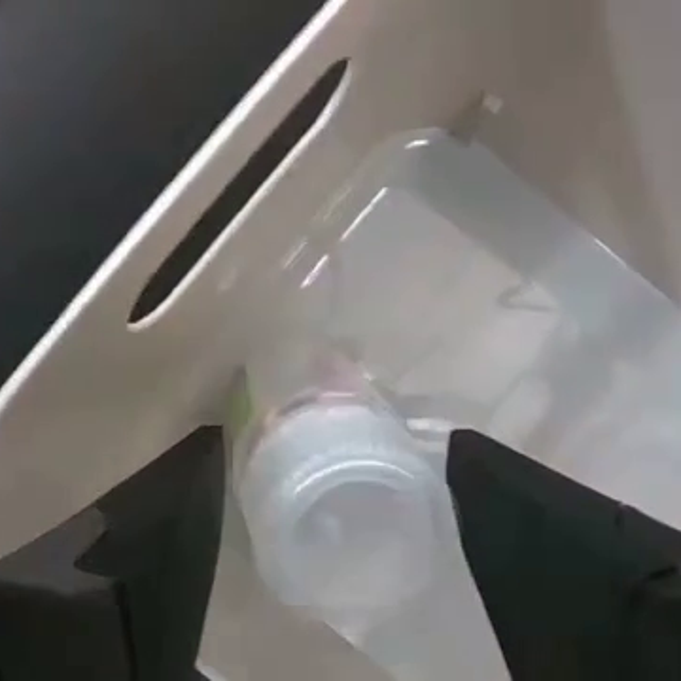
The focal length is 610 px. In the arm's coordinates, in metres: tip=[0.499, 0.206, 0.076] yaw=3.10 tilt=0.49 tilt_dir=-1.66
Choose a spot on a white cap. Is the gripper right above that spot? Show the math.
White cap: pixel (333, 515)
Where the gripper would land: (339, 452)
Gap right in the picture: about -0.003 m
Gap up in the picture: about -0.010 m
Picture right, in the arm's axes = (cos(yaw), sin(yaw)) = (cos(3.10), sin(3.10)) = (-0.999, 0.042)
Picture up, in the arm's axes = (-sin(yaw), cos(yaw)) = (-0.042, -0.999)
Move = gap right * picture right + gap up * picture up = -0.003 * (-0.999, 0.042) + (-0.010) * (-0.042, -0.999) = (0.003, 0.010) m
Goal = tip + move = (0.499, 0.206) + (0.003, 0.010) = (0.502, 0.216) m
Distance to move = sqrt(0.003^2 + 0.010^2) = 0.010 m
Lined up (within 0.02 m)? 0.010 < 0.02, so yes
